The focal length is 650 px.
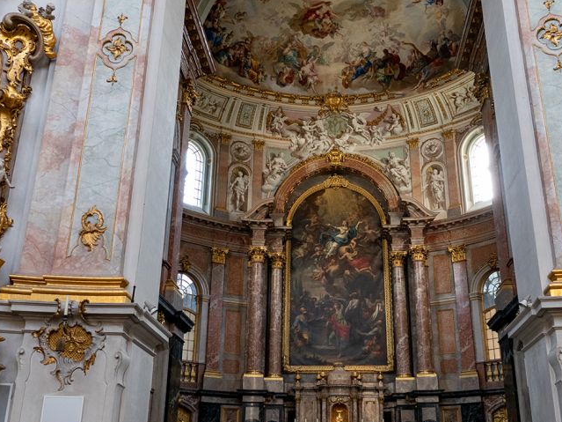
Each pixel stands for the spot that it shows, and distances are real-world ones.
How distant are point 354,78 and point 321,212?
5.08 meters

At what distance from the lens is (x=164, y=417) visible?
13327mm

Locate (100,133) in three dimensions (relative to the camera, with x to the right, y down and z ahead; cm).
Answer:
(-266, -114, 977)

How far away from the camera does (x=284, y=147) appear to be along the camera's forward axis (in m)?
23.7

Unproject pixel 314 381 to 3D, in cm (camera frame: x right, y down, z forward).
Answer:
(107, 540, 2056)

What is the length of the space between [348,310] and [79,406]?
48.0ft

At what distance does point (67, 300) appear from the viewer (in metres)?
8.42

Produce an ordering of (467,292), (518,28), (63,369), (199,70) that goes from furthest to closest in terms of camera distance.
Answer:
1. (467,292)
2. (199,70)
3. (518,28)
4. (63,369)

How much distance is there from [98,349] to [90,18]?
541 cm

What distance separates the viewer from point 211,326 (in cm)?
2091

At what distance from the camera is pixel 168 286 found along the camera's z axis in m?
14.1

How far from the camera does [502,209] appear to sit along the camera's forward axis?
45.5 ft

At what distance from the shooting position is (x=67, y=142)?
386 inches

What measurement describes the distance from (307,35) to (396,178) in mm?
5962

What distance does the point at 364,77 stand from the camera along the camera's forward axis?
935 inches

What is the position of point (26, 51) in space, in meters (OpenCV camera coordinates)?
(-3.86, -2.42, 10.16)

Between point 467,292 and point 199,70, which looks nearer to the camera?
point 199,70

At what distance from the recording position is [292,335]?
21587 mm

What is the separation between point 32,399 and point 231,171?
1550 cm

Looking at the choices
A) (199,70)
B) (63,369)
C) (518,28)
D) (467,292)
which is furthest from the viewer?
(467,292)

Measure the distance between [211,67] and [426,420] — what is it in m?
12.0

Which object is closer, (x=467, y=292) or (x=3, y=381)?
(x=3, y=381)

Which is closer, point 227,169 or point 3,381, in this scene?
point 3,381
